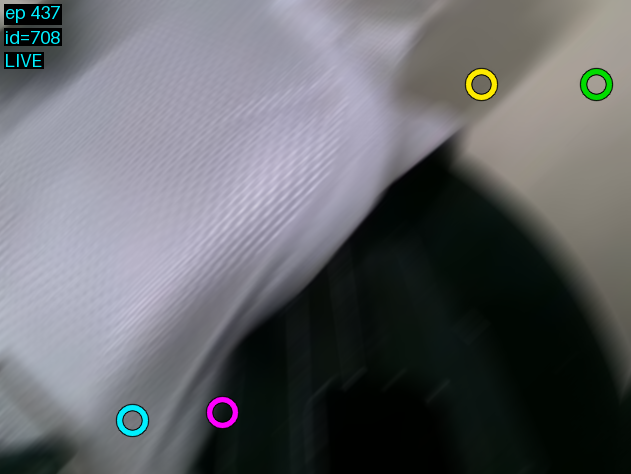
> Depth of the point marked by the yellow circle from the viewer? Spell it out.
Seven inches
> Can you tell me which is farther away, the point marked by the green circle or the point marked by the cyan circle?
The point marked by the green circle
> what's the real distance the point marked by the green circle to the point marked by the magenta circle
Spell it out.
Six inches
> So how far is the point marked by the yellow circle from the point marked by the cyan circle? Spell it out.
Six inches
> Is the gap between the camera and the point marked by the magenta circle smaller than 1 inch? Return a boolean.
False
